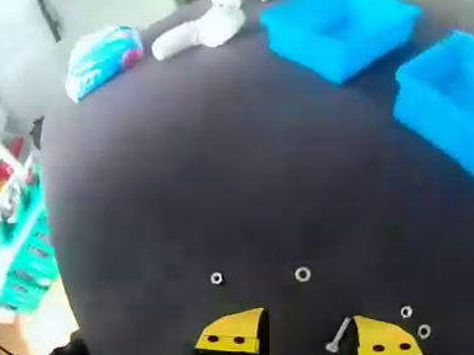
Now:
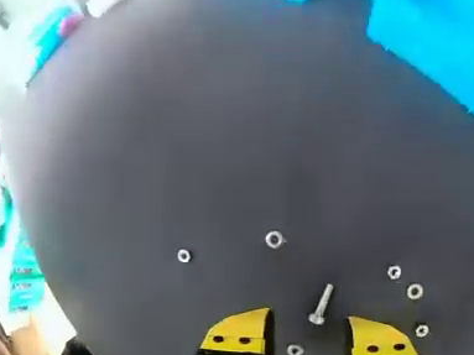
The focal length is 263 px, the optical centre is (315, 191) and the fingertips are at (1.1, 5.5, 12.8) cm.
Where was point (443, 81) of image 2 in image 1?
[454, 154]
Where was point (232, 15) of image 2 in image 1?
[281, 85]
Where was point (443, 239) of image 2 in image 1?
[450, 284]
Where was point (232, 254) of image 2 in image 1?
[261, 282]
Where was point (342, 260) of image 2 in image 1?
[359, 296]
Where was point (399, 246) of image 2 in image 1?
[410, 288]
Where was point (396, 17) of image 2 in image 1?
[418, 100]
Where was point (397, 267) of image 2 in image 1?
[409, 307]
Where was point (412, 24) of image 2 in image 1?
[430, 105]
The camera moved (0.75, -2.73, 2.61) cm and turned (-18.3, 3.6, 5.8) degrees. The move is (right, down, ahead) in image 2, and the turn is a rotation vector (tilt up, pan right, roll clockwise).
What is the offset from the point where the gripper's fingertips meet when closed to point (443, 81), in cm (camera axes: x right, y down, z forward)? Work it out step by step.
Match in image 1: (454, 154)
Lens distortion: too large to triangulate
Estimated depth ≈ 16.2 cm
Right of the camera ≈ 9.2 cm
Down from the camera ≈ -8.0 cm
Offset = (right, down, depth) − fingertips = (9.2, -8.0, 16.2) − (1.1, 5.5, 12.8) = (8.1, -13.5, 3.4) cm
Between the fingers? no
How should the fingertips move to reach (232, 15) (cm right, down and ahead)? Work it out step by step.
Match in image 1: (281, 85)
Lens distortion: too large to triangulate
Estimated depth ≈ 17.6 cm
Right of the camera ≈ -7.0 cm
Down from the camera ≈ -14.8 cm
Offset = (right, down, depth) − fingertips = (-7.0, -14.8, 17.6) − (1.1, 5.5, 12.8) = (-8.1, -20.3, 4.8) cm
Between the fingers? no
